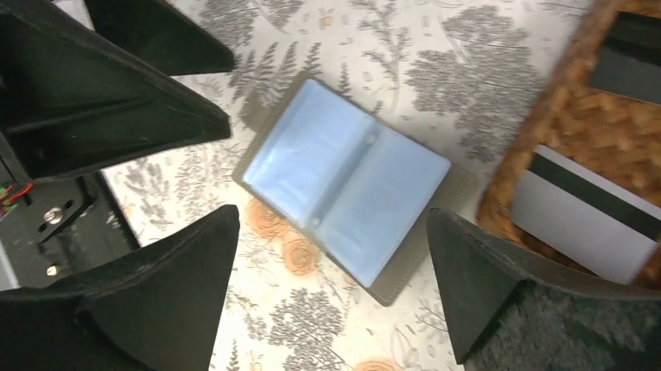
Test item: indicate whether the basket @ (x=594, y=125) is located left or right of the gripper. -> For the basket @ (x=594, y=125), it's right.
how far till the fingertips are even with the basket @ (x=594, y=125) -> The basket @ (x=594, y=125): 94 millimeters.
